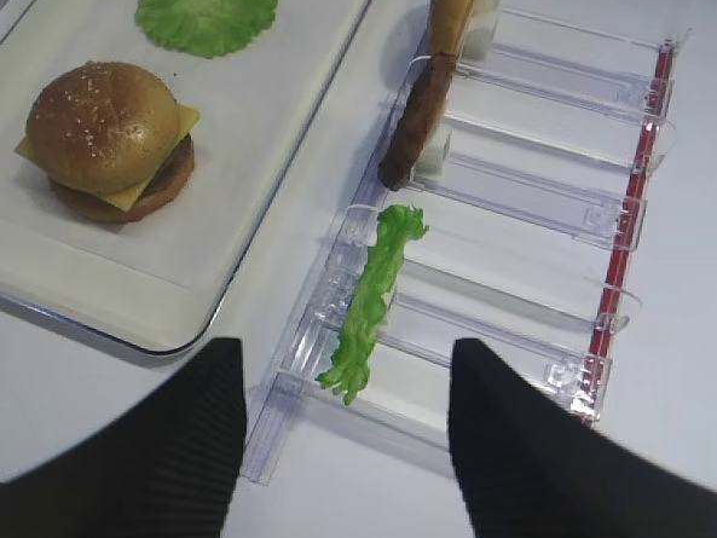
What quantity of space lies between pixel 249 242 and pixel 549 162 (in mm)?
216

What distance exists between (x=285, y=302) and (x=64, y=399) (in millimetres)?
144

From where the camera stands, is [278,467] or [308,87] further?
[308,87]

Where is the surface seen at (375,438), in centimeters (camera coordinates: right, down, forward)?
(1.0, 9.9, 34.9)

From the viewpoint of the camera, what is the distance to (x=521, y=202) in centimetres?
40.4

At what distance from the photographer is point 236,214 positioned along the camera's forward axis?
405mm

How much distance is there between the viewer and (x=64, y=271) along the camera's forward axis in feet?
1.292

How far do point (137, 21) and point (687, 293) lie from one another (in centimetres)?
45.0

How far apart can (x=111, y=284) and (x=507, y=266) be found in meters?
0.259

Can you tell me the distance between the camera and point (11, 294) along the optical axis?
0.385 m

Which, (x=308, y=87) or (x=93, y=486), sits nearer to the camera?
(x=93, y=486)

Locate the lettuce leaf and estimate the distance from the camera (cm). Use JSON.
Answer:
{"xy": [375, 291], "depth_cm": 28.2}

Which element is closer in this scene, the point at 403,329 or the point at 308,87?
the point at 403,329

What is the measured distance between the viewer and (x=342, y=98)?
44.3 cm

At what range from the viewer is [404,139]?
1.094ft

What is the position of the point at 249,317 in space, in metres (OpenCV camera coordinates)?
(-0.070, 0.031, 0.379)

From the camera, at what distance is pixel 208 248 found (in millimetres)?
396

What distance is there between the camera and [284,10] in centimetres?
47.4
